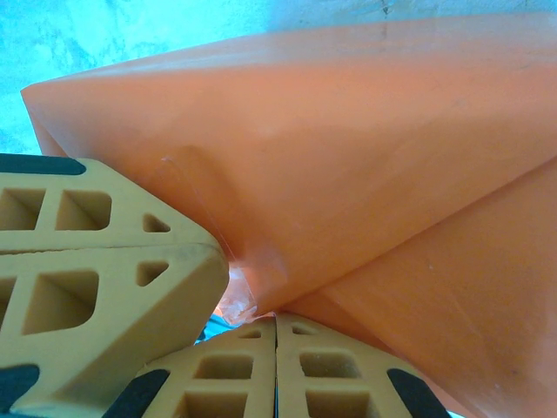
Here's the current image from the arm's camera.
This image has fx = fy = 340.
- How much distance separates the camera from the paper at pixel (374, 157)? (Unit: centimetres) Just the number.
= 5.4
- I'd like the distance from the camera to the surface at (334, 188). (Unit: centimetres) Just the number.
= 6.1
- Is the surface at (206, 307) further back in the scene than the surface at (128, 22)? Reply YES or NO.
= NO.
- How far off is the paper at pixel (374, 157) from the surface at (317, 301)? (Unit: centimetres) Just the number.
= 3.8
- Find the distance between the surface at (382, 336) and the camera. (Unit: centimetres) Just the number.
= 6.9
